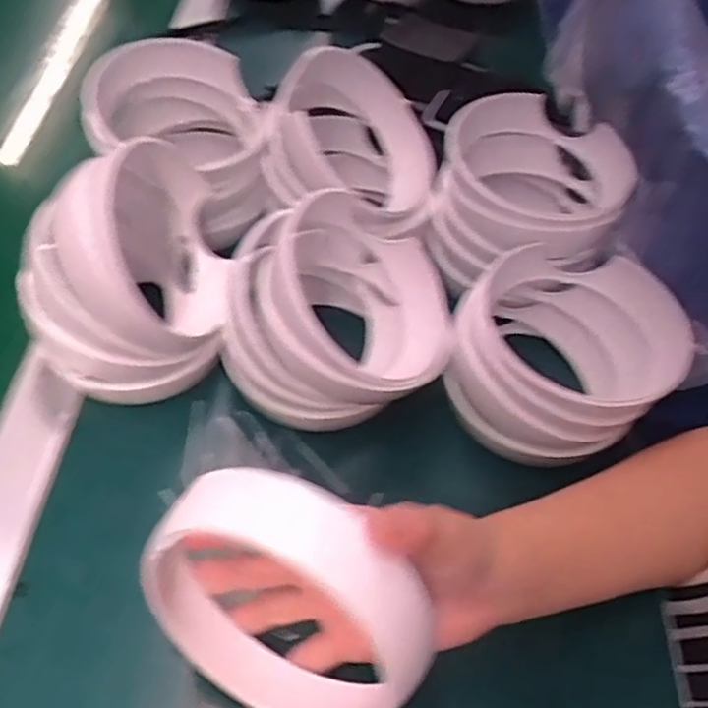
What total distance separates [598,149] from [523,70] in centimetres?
31.5

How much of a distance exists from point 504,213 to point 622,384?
130mm

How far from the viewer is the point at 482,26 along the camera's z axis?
0.83 m

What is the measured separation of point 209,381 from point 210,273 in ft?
0.25

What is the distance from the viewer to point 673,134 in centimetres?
47.5

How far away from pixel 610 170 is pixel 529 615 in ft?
1.07

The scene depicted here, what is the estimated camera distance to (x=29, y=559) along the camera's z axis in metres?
0.38

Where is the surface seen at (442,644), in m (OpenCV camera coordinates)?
(0.038, 0.126, 0.300)

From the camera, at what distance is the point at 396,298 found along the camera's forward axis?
0.45 metres

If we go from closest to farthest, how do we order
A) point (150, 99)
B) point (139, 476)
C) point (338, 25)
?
point (139, 476), point (150, 99), point (338, 25)

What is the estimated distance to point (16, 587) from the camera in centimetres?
36.4

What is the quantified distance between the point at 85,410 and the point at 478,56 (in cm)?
56.7

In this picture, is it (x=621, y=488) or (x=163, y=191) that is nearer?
(x=621, y=488)

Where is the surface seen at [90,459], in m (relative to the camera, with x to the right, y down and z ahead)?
(-0.158, 0.063, 0.416)

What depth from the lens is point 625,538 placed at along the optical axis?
0.34 meters

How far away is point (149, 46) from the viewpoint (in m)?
0.48

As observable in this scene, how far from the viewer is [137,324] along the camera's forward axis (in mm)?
373

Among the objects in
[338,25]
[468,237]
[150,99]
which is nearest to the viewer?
[468,237]

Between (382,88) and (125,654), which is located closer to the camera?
(125,654)

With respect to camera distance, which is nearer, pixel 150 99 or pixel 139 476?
pixel 139 476

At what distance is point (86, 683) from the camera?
32.8cm

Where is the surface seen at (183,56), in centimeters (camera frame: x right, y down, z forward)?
(-12.1, -21.1, 49.1)

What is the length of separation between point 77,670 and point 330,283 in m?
0.27
